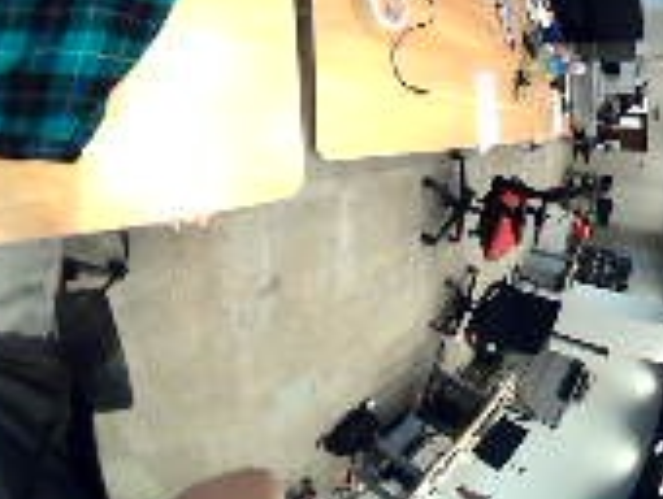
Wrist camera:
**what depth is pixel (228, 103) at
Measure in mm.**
~280 mm.

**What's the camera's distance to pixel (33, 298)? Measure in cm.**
~32.6 cm.

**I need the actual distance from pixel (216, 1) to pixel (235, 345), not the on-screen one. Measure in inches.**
~54.3 in.

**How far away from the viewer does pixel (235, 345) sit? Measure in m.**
~1.366 m.

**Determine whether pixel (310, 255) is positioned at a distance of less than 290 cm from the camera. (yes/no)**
Yes.

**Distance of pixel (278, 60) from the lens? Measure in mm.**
~298 mm.

